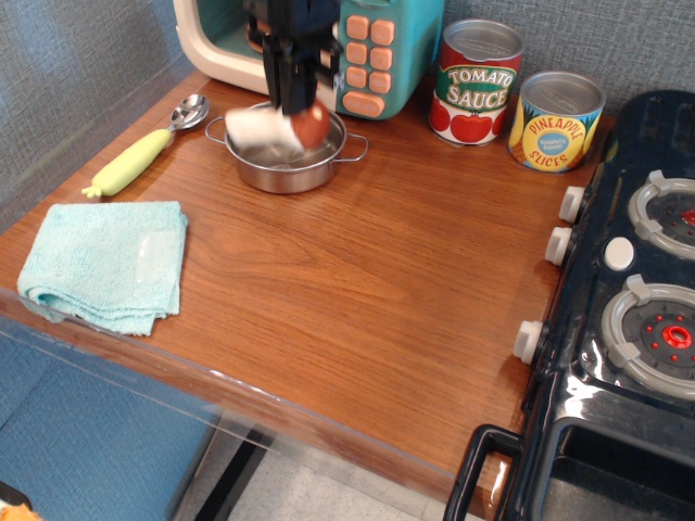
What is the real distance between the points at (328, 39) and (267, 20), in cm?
5.2
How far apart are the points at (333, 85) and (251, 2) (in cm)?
10.1
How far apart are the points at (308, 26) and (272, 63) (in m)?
0.041
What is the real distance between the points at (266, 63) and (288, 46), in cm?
2.1
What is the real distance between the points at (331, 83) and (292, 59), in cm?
3.4
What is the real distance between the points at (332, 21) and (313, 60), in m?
0.033
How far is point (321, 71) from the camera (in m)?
0.458
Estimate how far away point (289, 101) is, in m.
0.490
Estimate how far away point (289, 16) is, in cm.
44.7
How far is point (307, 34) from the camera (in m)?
0.458
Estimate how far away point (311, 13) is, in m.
0.456
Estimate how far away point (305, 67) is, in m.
0.470
